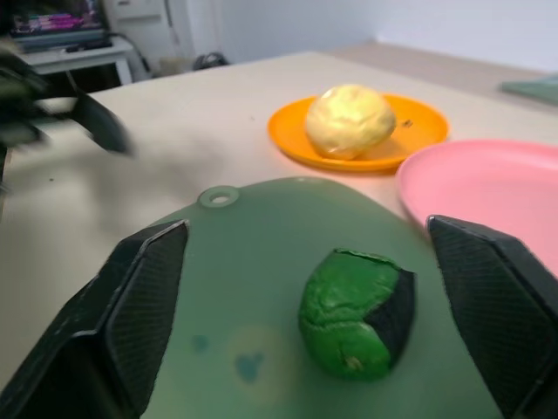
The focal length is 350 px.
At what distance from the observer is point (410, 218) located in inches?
9.86

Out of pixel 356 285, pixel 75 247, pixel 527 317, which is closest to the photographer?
pixel 527 317

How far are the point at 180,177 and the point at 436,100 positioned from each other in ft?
1.18

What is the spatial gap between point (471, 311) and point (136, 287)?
0.07m

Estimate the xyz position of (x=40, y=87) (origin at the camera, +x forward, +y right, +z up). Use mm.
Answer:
(212, -146, 76)

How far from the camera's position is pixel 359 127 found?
0.31 meters

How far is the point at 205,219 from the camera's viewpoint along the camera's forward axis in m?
0.28

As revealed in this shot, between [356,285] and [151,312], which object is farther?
[356,285]

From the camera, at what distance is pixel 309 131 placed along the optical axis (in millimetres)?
322

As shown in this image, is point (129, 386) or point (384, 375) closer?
point (129, 386)

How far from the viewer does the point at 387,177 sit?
1.038 ft

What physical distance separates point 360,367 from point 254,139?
0.31 m

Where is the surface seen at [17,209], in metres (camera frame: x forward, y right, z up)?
(0.323, -0.245, -0.001)

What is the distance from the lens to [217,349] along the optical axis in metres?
0.19

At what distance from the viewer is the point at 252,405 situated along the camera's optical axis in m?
0.16

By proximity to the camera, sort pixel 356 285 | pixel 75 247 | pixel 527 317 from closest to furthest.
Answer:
pixel 527 317
pixel 356 285
pixel 75 247

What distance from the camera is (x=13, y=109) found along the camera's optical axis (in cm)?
22.3

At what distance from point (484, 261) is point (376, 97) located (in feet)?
0.92

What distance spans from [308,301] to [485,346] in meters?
0.09

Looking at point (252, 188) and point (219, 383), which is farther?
point (252, 188)

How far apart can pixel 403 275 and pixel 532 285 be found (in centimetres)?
10.4

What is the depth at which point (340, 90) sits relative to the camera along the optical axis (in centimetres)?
31.9

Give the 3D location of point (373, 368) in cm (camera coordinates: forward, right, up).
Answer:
(15.1, 4.4, -7.1)
